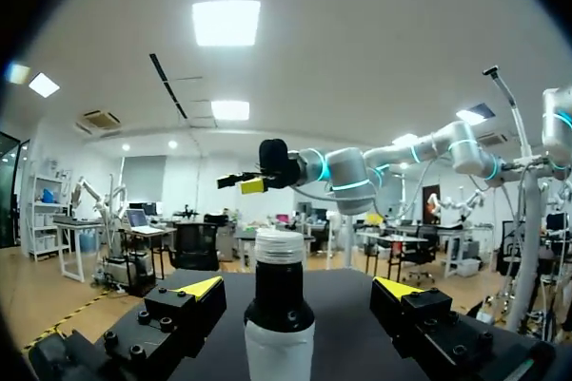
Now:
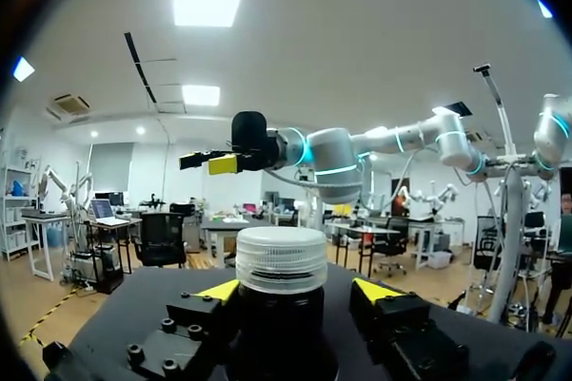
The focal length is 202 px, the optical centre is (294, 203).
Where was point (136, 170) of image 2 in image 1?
[169, 182]
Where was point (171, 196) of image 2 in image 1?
[205, 207]
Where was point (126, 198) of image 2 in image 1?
[159, 208]
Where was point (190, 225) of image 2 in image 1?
[224, 235]
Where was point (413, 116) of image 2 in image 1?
[435, 122]
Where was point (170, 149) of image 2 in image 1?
[203, 162]
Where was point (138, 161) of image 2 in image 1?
[171, 173]
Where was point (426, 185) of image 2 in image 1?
[456, 191]
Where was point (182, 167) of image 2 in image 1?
[219, 187]
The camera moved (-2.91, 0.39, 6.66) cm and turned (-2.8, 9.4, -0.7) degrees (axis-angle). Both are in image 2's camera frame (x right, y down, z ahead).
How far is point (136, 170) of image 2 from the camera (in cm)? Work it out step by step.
Same point in image 1: (169, 182)
Lens distortion: too large to triangulate
Estimated depth ≈ 260.5 cm
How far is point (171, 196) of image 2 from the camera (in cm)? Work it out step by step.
Same point in image 1: (205, 207)
Lens distortion: too large to triangulate
Estimated depth ≈ 286.7 cm
